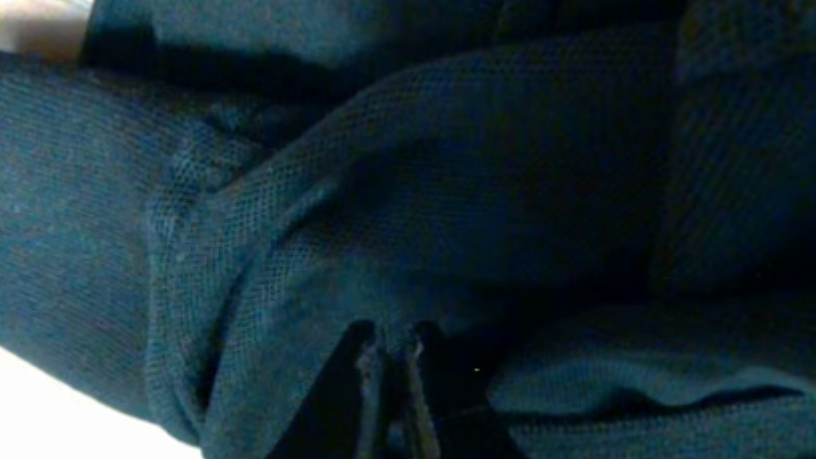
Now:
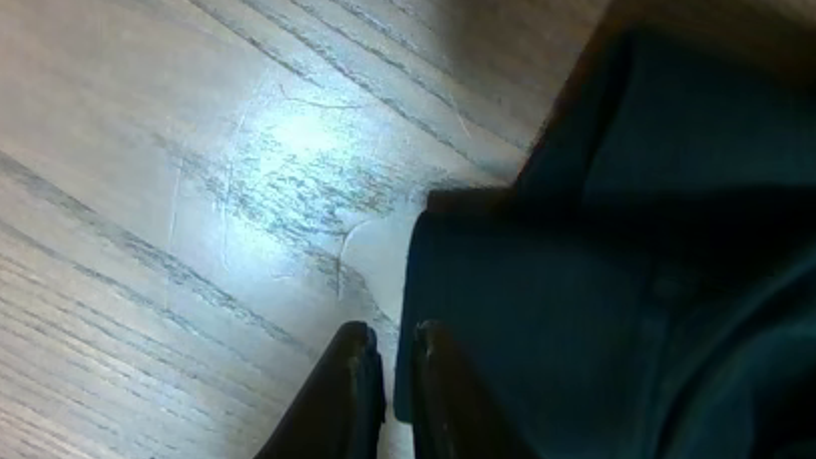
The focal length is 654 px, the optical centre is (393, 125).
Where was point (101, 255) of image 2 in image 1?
hidden
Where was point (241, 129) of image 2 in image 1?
hidden
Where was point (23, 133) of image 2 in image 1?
out of view
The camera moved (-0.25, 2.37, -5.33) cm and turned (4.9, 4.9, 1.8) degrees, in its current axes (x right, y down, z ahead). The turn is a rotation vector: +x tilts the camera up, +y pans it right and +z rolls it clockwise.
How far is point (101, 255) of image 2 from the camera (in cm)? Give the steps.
Same point in image 1: hidden, so can't triangulate
Estimated depth ≈ 19.6 cm
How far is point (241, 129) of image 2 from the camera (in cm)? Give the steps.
Same point in image 1: hidden, so can't triangulate
Estimated depth ≈ 18.1 cm
